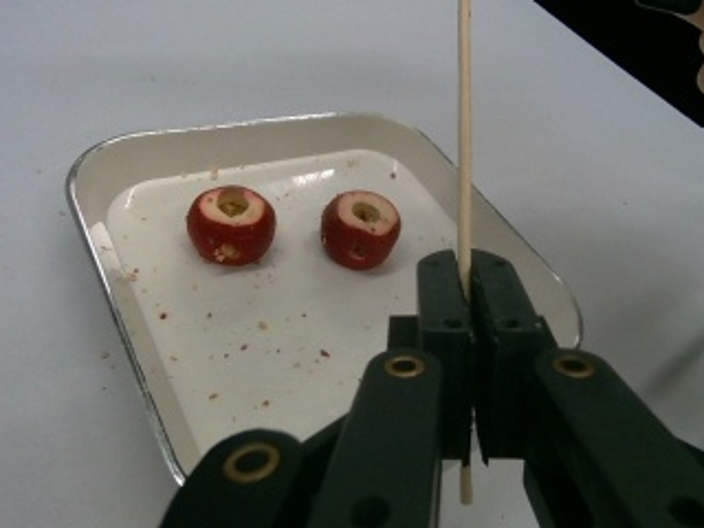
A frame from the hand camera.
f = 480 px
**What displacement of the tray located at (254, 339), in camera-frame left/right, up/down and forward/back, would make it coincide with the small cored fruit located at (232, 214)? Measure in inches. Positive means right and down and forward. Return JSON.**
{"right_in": -0.5, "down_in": -1.6, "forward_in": 0.5}

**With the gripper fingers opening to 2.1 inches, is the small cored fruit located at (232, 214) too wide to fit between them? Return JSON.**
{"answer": false}

